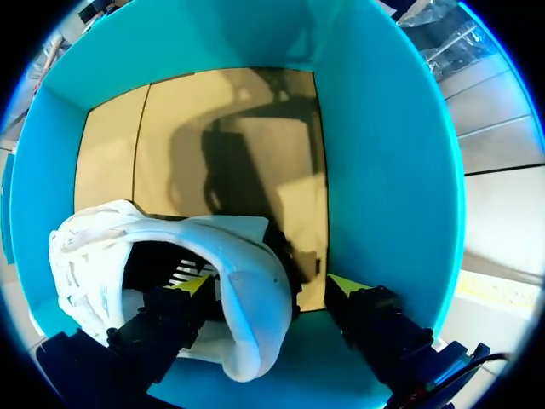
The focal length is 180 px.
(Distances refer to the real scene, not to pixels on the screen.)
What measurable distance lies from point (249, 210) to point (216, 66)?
17.7 centimetres

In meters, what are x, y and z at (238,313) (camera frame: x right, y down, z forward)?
(-0.011, 0.035, 0.051)

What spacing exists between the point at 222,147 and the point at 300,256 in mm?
132

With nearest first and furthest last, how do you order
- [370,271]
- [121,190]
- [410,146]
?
[410,146] < [370,271] < [121,190]

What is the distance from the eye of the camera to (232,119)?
0.547 feet

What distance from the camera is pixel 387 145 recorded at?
0.271 feet

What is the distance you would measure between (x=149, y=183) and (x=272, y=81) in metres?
0.177

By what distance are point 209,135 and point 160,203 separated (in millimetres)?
86

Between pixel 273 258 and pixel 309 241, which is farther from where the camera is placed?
pixel 309 241

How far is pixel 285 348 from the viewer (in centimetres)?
11.3

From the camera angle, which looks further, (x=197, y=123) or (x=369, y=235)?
(x=197, y=123)

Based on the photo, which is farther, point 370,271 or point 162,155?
point 162,155

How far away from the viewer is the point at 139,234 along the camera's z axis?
2.90 inches

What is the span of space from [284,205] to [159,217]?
0.129 meters

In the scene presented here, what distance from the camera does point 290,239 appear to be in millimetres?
170

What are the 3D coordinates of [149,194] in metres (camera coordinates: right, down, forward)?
(-0.129, -0.014, 0.159)

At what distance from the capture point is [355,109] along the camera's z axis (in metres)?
0.108

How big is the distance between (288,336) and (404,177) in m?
0.152

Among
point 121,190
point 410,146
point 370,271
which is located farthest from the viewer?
point 121,190

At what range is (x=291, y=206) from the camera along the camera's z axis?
0.561ft

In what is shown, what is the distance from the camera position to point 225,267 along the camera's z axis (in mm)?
68

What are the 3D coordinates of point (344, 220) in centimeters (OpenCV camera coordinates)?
(6.1, 1.0, 14.2)

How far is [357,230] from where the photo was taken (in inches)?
4.81
